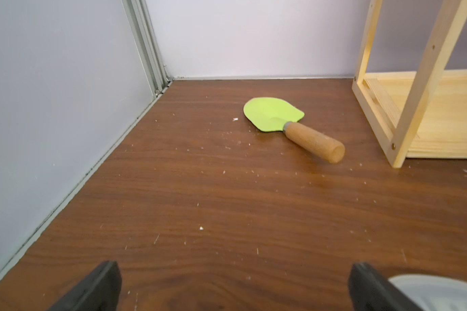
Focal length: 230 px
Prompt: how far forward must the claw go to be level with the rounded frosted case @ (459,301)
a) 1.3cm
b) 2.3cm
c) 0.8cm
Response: b

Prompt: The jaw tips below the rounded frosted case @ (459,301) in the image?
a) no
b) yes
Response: a

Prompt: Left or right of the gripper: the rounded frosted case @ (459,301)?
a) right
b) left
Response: a

